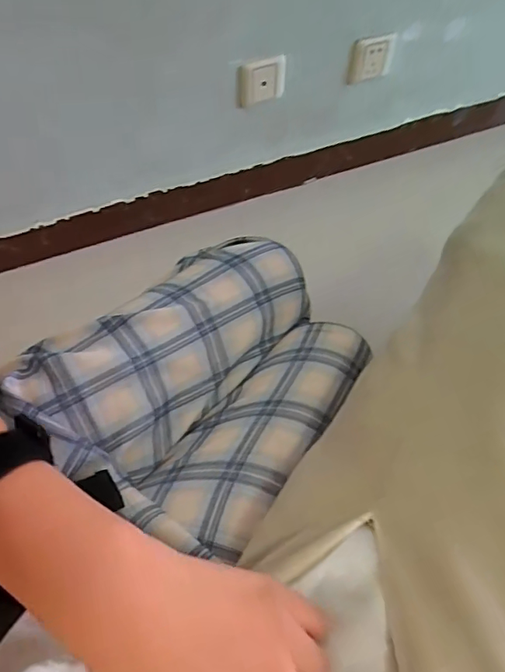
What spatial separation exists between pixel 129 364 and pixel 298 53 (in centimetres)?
70.7

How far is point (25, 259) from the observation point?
1.011m

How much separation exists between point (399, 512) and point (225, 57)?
2.483 feet

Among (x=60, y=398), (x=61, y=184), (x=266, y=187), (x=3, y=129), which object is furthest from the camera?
(x=266, y=187)

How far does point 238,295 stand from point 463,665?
30.4 cm

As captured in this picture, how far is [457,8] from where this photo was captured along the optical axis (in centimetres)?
87.4

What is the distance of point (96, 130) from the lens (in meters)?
0.831

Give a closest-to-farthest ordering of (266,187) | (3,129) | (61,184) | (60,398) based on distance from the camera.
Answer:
(60,398), (3,129), (61,184), (266,187)

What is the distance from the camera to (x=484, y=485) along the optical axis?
25.1cm

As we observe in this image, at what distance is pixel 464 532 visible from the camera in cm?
24.7

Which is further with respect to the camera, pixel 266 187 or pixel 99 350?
pixel 266 187

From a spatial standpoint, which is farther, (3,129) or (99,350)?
(3,129)

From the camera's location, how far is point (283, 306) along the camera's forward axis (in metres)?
0.460

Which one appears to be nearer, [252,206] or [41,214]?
[41,214]

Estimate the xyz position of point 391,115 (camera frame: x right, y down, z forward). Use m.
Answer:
(0.288, -0.459, 1.029)

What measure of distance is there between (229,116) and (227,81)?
75mm

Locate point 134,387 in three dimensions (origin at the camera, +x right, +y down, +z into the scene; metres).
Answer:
(-0.094, 0.041, 0.393)

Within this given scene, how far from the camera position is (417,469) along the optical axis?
0.883ft

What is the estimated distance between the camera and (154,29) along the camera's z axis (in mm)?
664

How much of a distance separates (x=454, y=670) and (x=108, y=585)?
161mm

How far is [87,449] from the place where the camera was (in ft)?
1.183

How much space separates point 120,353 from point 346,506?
21.5 centimetres

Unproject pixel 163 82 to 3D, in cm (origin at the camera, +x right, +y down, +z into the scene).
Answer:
(-13.9, -39.7, 77.6)
